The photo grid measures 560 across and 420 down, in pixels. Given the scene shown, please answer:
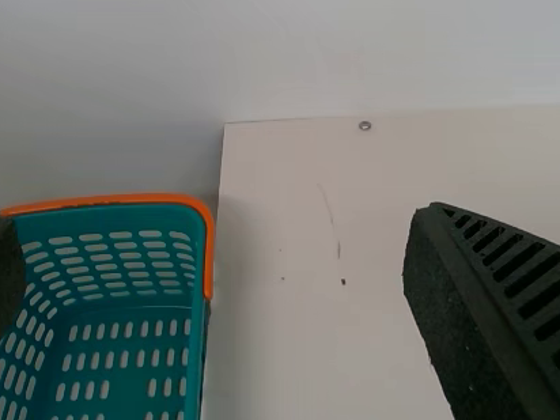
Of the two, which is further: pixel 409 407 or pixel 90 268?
pixel 90 268

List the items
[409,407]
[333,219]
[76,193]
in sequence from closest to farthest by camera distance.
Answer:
[409,407]
[333,219]
[76,193]

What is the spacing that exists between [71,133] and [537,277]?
2.266 feet

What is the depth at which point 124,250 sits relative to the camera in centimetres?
62.7

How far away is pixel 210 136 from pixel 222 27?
0.17m

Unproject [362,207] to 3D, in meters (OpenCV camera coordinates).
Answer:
(0.089, -0.004, 0.583)

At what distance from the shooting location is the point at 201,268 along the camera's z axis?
1.576 feet

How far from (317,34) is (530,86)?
262 millimetres

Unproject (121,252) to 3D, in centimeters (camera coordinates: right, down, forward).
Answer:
(-18.9, 5.0, 62.9)

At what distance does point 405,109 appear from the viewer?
657mm

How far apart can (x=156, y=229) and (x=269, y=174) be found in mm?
144

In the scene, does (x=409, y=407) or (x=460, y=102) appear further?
(x=460, y=102)

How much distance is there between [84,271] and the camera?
65.2 centimetres

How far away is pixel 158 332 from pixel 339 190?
0.29 m

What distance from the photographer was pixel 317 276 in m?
0.54

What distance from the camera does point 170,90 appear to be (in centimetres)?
63.1

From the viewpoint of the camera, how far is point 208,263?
1.600ft

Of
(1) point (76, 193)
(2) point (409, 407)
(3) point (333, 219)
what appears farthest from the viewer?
(1) point (76, 193)

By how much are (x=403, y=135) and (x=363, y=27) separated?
0.14m

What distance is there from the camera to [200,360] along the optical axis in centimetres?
44.7

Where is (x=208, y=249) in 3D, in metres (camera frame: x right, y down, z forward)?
(-0.067, 0.036, 0.495)

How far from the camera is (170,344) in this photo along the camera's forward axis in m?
0.67
